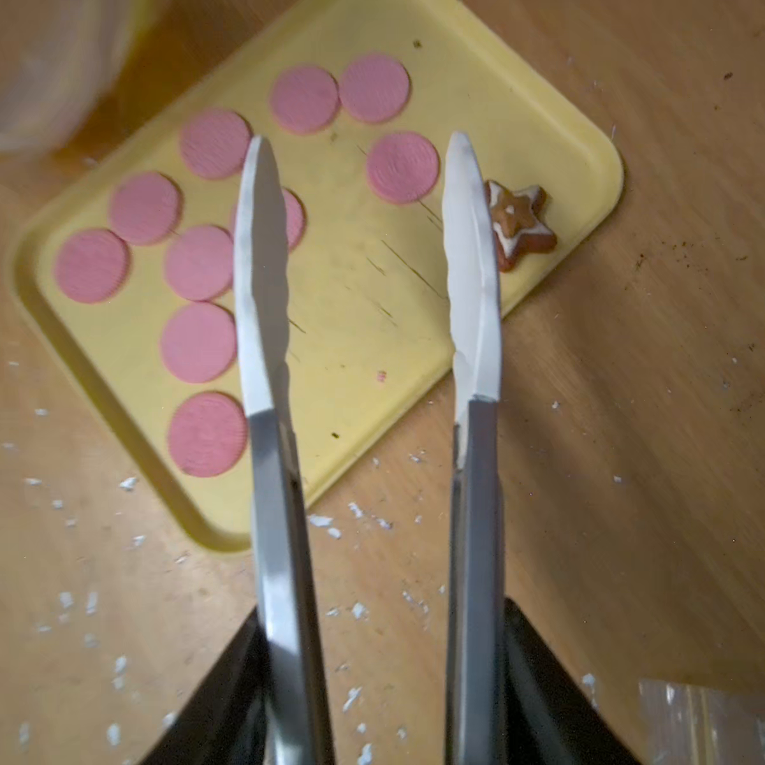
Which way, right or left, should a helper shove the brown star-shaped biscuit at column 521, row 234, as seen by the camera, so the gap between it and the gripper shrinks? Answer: left
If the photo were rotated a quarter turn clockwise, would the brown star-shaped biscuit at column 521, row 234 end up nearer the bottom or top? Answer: bottom
